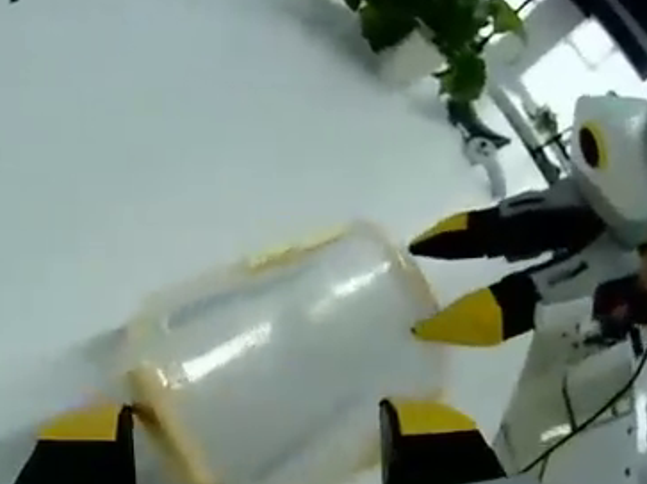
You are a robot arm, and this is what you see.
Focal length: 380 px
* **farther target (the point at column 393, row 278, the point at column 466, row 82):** point at column 466, row 82
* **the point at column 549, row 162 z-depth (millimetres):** 2648
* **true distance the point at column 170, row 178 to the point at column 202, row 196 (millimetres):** 26
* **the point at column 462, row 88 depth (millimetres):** 593
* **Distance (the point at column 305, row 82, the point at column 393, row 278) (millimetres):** 294
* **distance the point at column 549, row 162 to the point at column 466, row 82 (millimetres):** 2647
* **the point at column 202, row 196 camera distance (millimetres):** 250
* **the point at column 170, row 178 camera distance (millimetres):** 239
